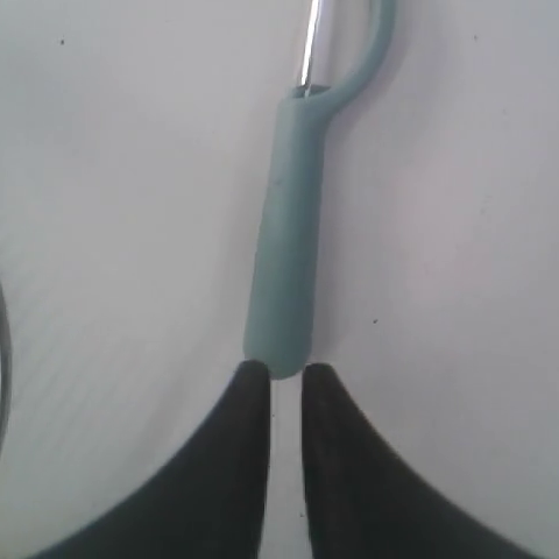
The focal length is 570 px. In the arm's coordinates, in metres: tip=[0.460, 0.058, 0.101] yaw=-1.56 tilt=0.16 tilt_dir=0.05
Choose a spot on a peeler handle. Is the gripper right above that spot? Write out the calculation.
Peeler handle: pixel (288, 257)
Going straight down, the gripper lands at: (282, 303)
Gap right in the picture ≈ 0.001 m
Gap up in the picture ≈ 0.015 m
Picture right, in the arm's axes = (cos(yaw), sin(yaw)) = (cos(-1.56), sin(-1.56)) = (0.011, -1.000)
Picture up, in the arm's axes = (-sin(yaw), cos(yaw)) = (1.000, 0.011)
Move = gap right × picture right + gap up × picture up = 0.001 × (0.011, -1.000) + 0.015 × (1.000, 0.011) = (0.015, -0.001) m
Goal = tip + move = (0.460, 0.058) + (0.015, -0.001) = (0.475, 0.057) m
Distance to move = √(0.015² + (-0.001)²) = 0.015 m
Lined up (within 0.02 m)? 0.015 < 0.02, so yes
